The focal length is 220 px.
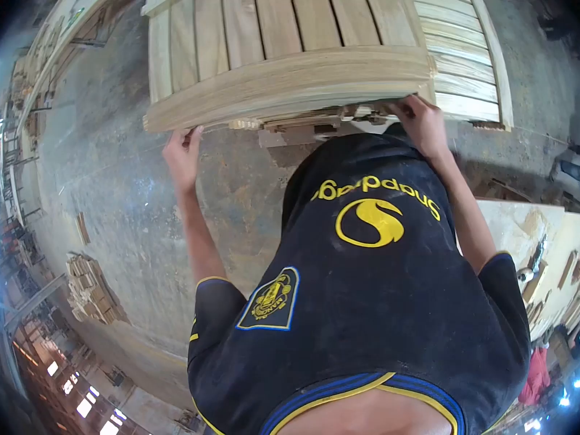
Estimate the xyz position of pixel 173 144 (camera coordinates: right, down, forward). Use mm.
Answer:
(-231, -146, 382)

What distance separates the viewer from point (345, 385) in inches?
4.57

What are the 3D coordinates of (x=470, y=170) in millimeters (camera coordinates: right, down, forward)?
(1232, -327, 1124)

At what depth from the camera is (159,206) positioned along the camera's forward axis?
1736mm

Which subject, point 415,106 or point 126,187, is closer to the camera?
point 415,106

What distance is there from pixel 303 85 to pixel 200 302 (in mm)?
340

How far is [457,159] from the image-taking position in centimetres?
114.3

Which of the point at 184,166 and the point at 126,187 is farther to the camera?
the point at 126,187

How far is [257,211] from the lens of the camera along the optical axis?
1558mm

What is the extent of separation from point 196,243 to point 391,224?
35.2cm

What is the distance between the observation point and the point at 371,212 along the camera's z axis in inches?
9.21

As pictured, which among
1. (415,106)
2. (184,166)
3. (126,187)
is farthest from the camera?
(126,187)

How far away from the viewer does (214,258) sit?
42.4 cm

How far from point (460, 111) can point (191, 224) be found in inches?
25.56

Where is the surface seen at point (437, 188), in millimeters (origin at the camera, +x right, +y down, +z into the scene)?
(244, -49, 308)

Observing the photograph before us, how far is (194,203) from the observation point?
0.417 meters

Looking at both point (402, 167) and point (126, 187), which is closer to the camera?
point (402, 167)

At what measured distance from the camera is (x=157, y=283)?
2.091 m

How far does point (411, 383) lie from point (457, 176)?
33.9 centimetres

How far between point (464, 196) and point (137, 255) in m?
2.650

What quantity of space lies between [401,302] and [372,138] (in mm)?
321

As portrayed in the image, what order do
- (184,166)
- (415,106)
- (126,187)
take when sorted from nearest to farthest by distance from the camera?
(415,106), (184,166), (126,187)

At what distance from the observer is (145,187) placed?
1741mm
